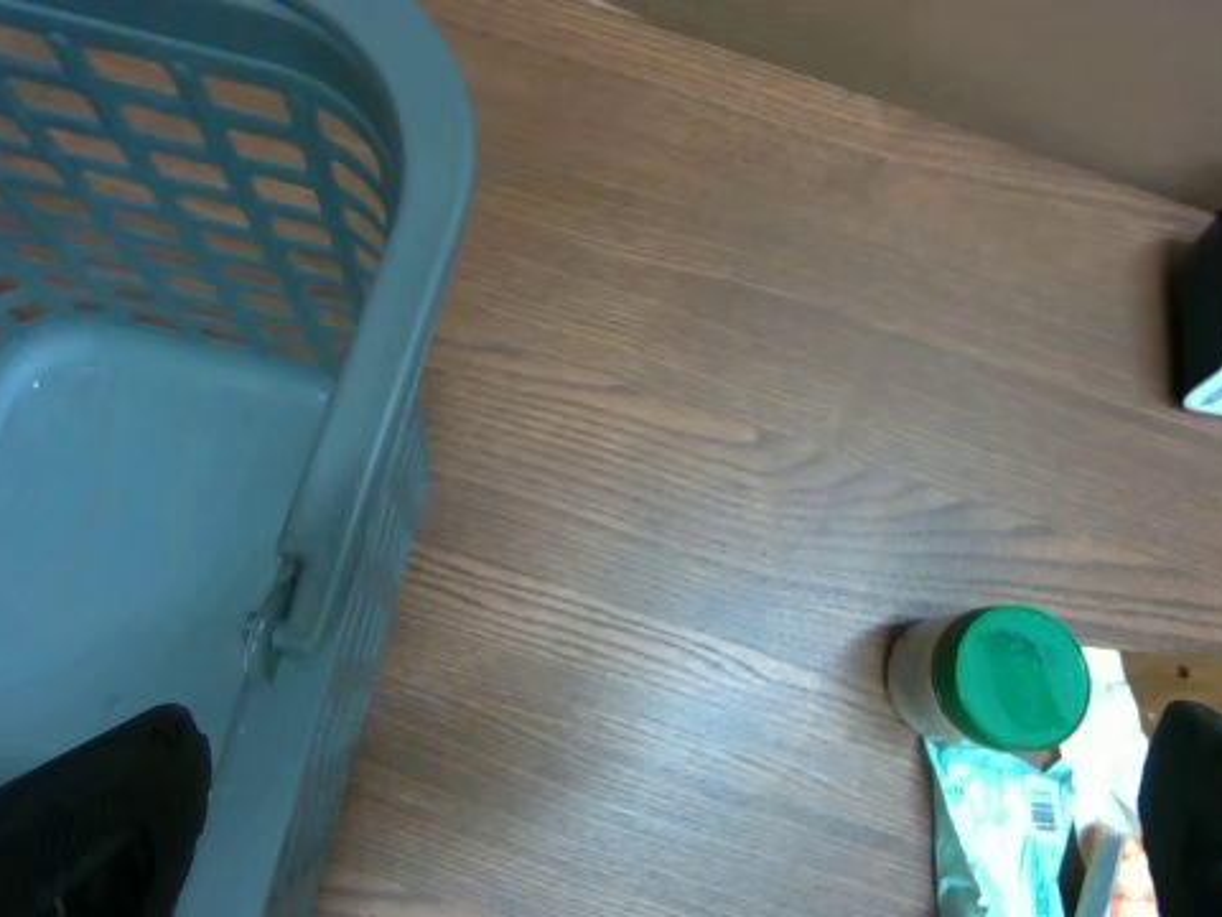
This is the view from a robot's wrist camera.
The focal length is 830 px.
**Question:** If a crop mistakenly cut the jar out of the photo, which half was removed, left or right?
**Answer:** Right.

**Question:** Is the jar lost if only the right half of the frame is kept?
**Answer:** No.

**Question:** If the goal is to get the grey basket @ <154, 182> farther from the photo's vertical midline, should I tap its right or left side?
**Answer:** Right.

